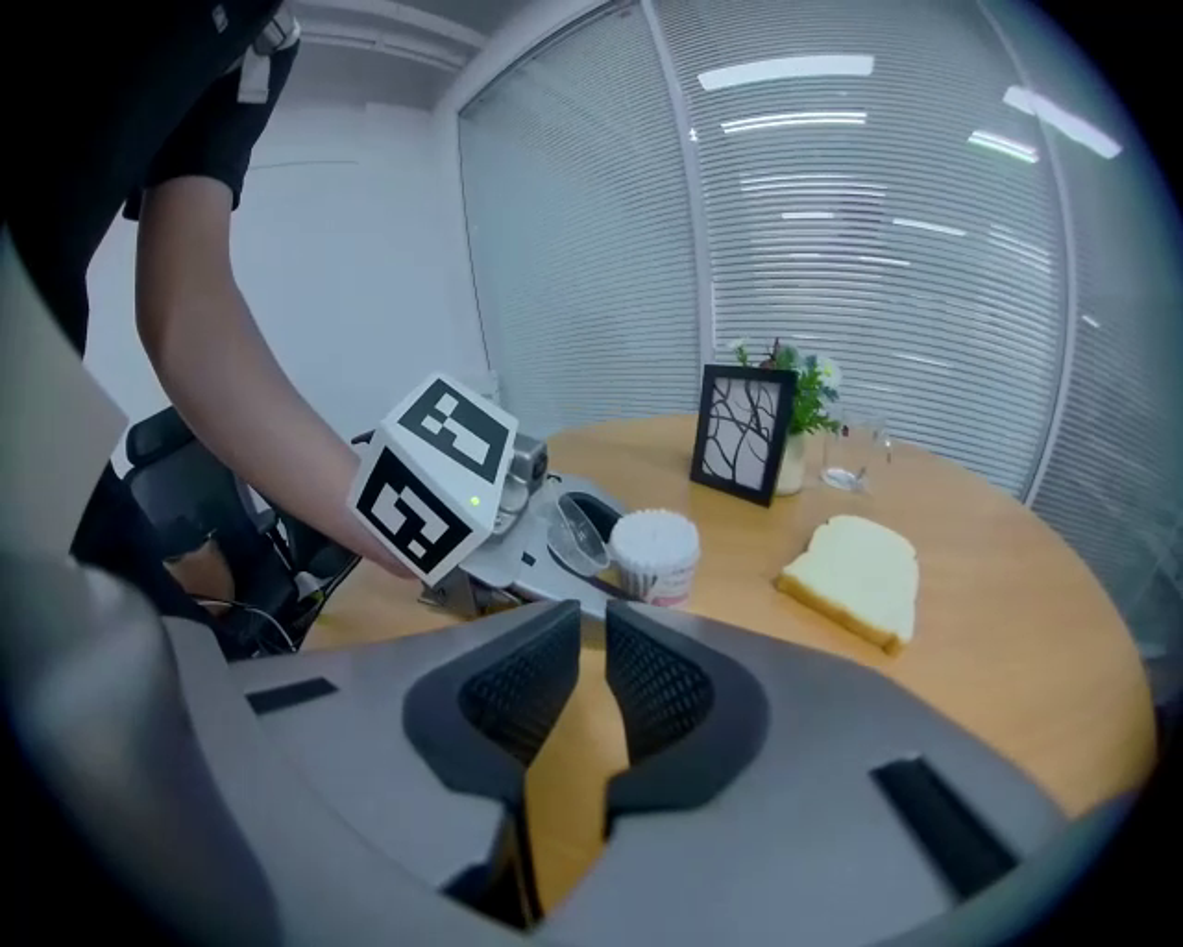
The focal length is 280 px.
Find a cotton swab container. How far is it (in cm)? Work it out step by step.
Pixel: (655, 544)
Edges: (612, 557), (697, 557)
Apparent size = 697 − 612 = 85 px
Real size ≈ 5.0 cm
Distance from the camera = focal length × real size ÷ apparent size = 280 × 5.0 ÷ 85 = 16.5 cm
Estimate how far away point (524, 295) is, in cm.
103.7
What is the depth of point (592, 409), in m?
1.075
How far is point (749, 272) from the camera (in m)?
0.596
